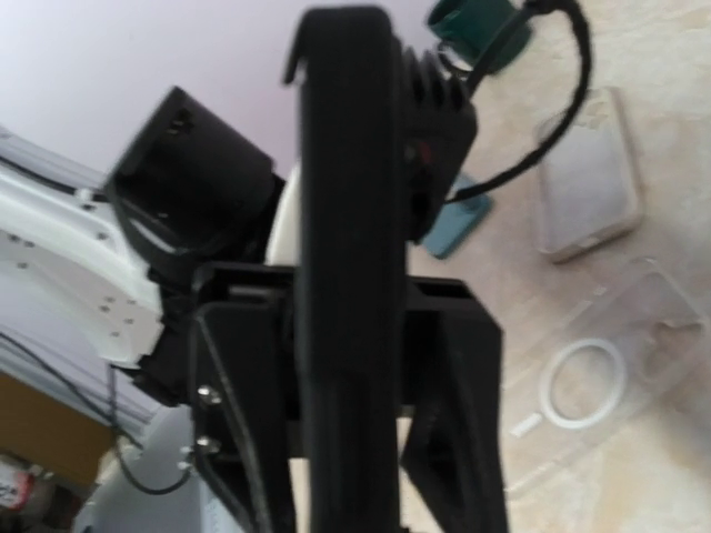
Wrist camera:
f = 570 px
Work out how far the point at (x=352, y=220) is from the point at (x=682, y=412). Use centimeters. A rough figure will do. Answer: They're about 25 centimeters apart.
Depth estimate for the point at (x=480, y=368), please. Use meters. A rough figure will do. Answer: The camera is 0.17 meters from the point at (x=480, y=368).
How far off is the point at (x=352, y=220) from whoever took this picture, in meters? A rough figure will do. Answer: It's roughly 0.07 meters from the lens.
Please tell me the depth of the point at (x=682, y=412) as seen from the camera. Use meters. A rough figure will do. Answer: It's about 0.24 meters away.
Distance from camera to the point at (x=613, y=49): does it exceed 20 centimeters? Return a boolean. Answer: true
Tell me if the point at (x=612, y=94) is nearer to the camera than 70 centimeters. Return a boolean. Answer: true
